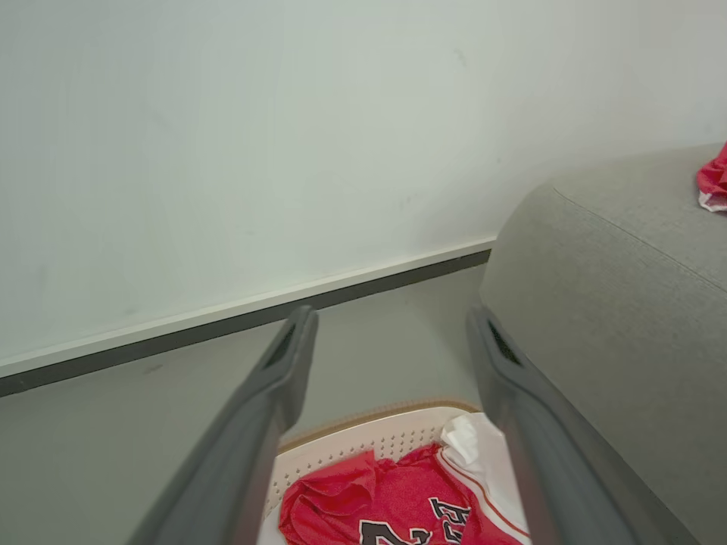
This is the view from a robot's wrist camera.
Query: Where along the depth axis is the spot at pixel (650, 190), counting from the camera?
Result: 17 in
Query: Please tell me the depth of the spot at pixel (136, 473) as seen from the camera.
Result: 20 in
Query: Which of the spot at pixel (288, 353) or the spot at pixel (453, 115) is the shorter distance from the camera?
Result: the spot at pixel (288, 353)
Query: What depth does the camera see the spot at pixel (211, 219) at?
Result: 23 in
Query: how far the spot at pixel (519, 422) from the spot at pixel (453, 115)
Result: 26 in
Query: For this image, determine the depth of the spot at pixel (519, 422).
Result: 3 in
Query: Estimate depth: the spot at pixel (164, 20).
Result: 17 in
